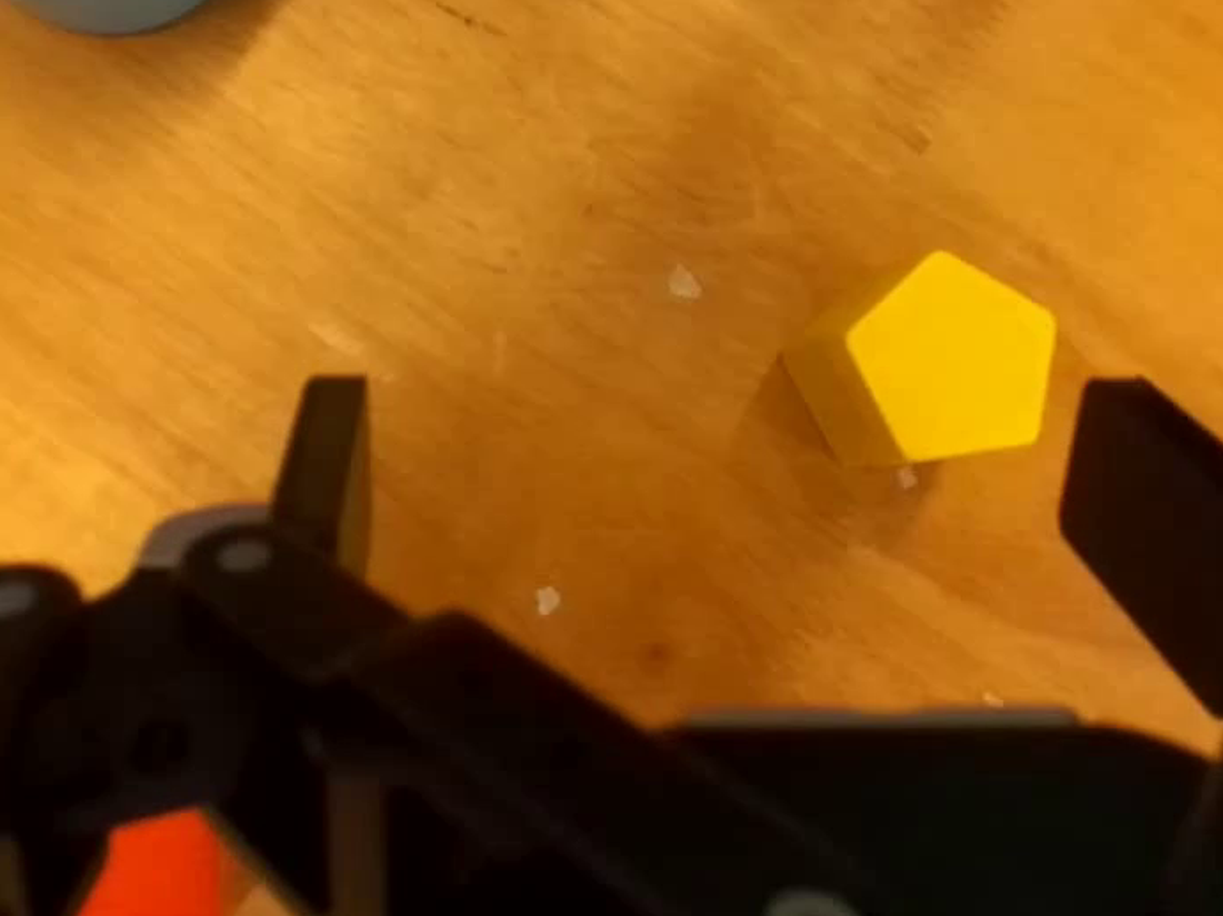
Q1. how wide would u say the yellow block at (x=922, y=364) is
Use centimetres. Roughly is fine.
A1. 4 cm

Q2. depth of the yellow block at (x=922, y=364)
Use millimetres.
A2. 251 mm

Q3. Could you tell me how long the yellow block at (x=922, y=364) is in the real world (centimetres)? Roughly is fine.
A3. 5 cm

